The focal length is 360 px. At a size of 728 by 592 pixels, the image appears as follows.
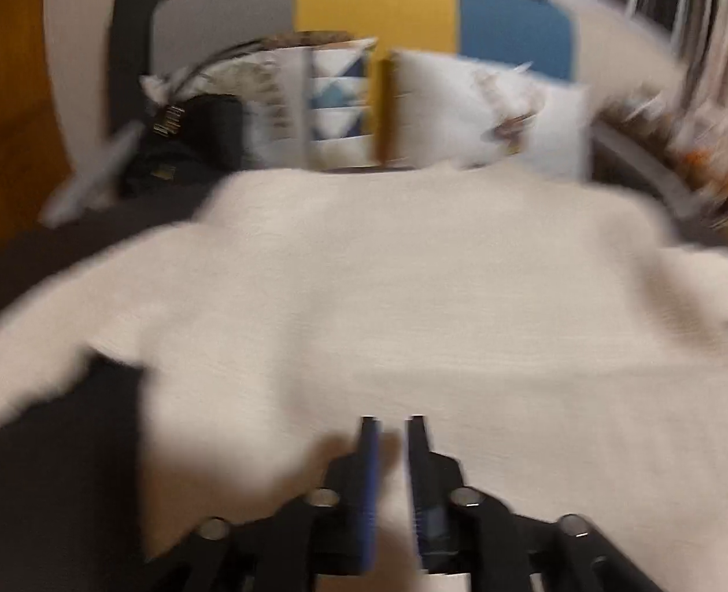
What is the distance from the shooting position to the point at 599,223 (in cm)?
29.9

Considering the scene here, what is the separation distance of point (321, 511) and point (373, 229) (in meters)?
0.22

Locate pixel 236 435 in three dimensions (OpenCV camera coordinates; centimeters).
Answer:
(-6.1, 6.3, 14.9)

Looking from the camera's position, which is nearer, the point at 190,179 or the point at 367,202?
the point at 367,202

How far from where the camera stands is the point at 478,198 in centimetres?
29.9

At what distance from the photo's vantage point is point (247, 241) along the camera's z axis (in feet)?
0.79

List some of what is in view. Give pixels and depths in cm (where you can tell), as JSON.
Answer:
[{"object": "triangle-patterned cushion", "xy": [335, 102], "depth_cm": 62.7}, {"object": "cream knitted sweater", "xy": [422, 297], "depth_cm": 21.8}, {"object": "black handbag", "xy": [191, 136], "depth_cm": 54.1}, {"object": "black table", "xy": [34, 500]}]

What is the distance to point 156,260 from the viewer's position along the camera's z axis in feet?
0.77

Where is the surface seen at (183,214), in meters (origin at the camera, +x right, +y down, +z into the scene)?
(-0.173, -0.081, 0.304)

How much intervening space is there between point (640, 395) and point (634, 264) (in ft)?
0.53

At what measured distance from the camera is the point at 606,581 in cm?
4.2

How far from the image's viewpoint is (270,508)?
4.97 inches

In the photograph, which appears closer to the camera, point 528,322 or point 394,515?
point 394,515

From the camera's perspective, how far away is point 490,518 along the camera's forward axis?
64mm

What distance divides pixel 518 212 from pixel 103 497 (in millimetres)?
371

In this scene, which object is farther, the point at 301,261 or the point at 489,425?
the point at 301,261

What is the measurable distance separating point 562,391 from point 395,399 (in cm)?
9.7

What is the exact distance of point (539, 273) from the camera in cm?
24.5
